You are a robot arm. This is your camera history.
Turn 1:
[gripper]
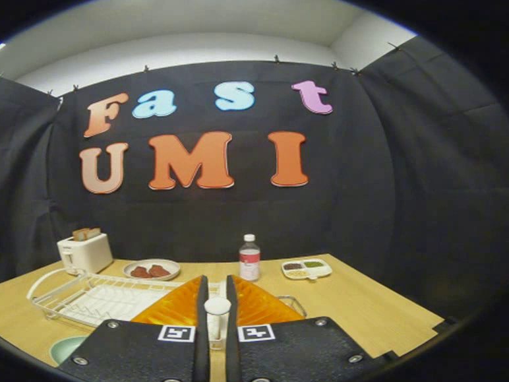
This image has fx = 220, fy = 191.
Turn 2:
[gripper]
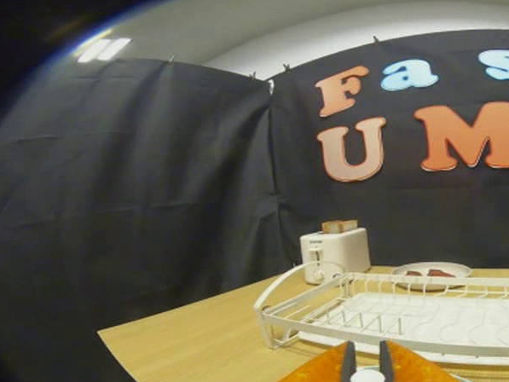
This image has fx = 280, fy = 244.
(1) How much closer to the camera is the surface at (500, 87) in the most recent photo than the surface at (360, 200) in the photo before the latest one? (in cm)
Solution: 32.1 cm
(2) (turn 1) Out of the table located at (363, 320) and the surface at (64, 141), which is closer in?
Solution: the table located at (363, 320)
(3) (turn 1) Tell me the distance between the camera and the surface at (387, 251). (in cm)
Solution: 86.6 cm
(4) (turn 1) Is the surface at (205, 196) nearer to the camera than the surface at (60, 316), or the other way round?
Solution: the surface at (60, 316)
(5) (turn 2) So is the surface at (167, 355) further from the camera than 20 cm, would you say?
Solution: yes
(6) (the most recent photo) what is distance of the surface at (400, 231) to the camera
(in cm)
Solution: 76.0 cm
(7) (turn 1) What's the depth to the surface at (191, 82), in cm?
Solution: 84.0 cm
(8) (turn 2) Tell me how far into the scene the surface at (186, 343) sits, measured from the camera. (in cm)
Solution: 40.8 cm
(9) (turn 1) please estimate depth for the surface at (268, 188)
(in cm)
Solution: 83.4 cm
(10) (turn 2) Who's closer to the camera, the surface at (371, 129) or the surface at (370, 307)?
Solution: the surface at (370, 307)
